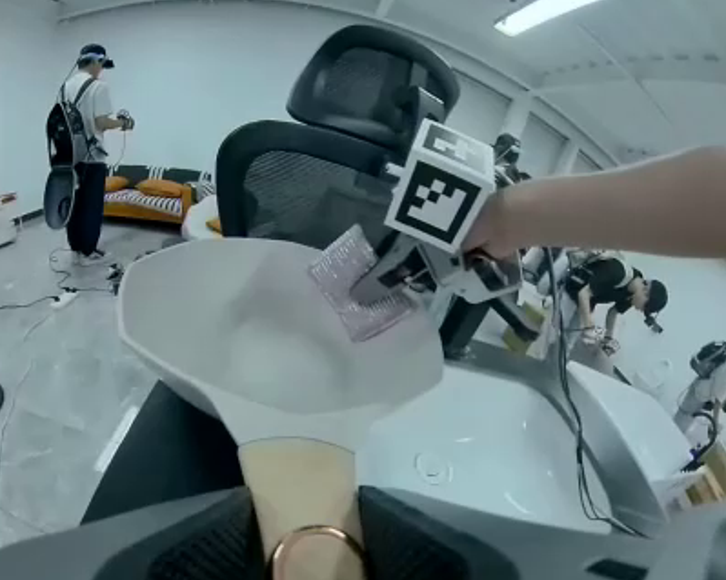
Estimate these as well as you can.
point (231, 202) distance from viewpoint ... 375 mm.
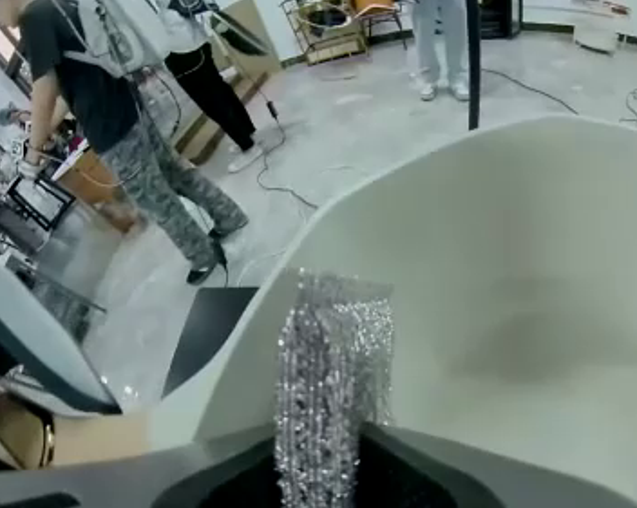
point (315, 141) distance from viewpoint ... 1881 mm.
